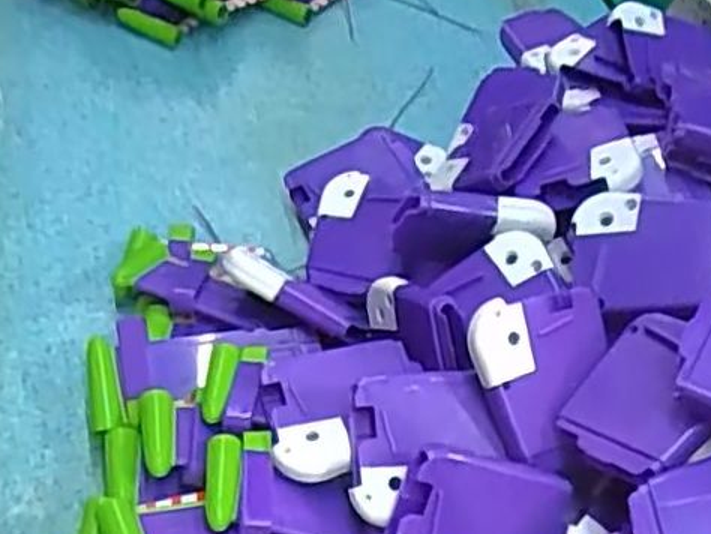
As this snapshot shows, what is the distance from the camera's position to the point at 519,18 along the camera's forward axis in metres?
0.591

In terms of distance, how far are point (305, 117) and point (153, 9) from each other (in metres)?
0.117

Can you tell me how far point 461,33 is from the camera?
1.940 ft

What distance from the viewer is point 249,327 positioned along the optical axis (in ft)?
1.310

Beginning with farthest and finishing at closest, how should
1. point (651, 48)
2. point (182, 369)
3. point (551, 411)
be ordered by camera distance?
point (651, 48)
point (182, 369)
point (551, 411)

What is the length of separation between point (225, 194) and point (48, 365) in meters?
0.125

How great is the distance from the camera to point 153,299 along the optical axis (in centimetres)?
42.4

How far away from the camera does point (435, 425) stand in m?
0.335

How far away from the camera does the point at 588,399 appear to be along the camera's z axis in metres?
0.329

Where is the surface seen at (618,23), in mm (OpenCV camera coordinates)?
(130, -120, 476)

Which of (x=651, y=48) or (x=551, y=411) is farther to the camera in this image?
(x=651, y=48)

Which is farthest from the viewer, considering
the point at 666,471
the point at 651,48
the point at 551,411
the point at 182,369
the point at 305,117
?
the point at 305,117

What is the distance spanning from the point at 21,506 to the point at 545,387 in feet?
0.672

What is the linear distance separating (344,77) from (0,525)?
0.991 ft

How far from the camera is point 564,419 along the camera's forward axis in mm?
327

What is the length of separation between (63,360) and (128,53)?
0.219 m

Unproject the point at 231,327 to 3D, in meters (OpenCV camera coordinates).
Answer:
(-0.050, 0.025, 0.405)

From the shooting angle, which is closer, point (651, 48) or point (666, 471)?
point (666, 471)

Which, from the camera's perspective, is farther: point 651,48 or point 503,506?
point 651,48

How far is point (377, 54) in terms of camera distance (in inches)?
22.83

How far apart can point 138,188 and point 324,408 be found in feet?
0.653

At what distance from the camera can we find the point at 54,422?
0.410 meters

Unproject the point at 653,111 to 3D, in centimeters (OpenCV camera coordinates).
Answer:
(13.7, -7.2, 44.0)
